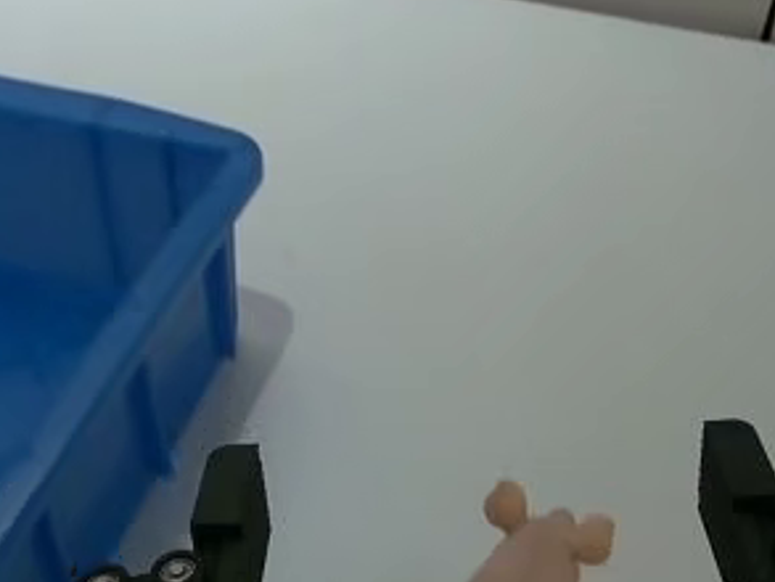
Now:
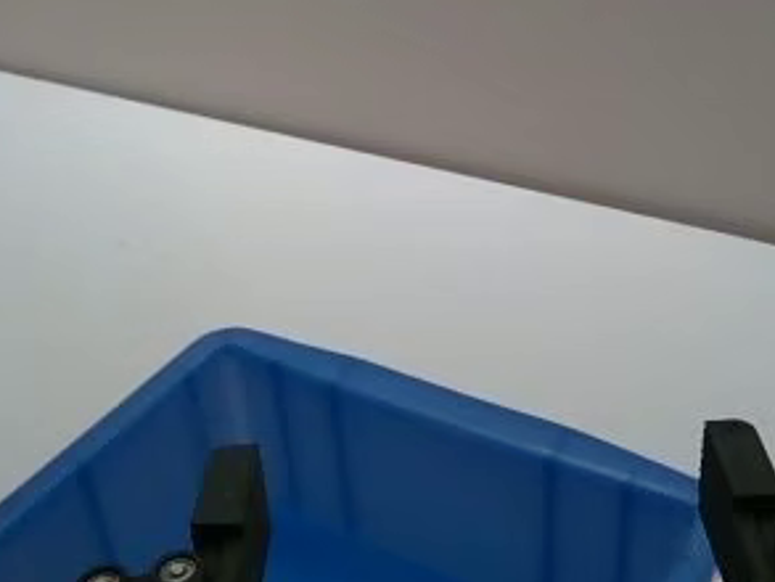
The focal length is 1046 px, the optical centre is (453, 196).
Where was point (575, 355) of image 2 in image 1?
[165, 74]
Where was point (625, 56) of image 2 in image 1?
out of view
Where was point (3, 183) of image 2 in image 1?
out of view
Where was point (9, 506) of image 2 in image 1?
out of view
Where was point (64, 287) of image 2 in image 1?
out of view
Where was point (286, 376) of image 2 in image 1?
out of view
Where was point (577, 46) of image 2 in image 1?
out of view
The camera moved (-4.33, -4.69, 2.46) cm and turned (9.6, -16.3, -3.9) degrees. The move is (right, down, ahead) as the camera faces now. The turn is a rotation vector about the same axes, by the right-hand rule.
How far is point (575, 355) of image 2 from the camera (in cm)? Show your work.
Same point in image 1: (165, 74)
Lens distortion: small
Without the rotation = (165, 74) rotated by (-9.6, 16.3, 3.9) degrees = (473, 244)
Disparity in y = 244 - 355 = -111 px
Pixels from centre = 244 - 196 = 48 px
Depth = (focal length * move down - pixels from centre * move ahead) / disparity = (1046 * (-4.69) - 48 * 2.46) / (-111) = (-4905.74 - 118.08) / (-111) = -5023.82 / (-111) = 45.3 cm
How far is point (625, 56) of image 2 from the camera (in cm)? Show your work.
Same point in image 1: out of view, so can't triangulate
Depth ~ 51.6 cm
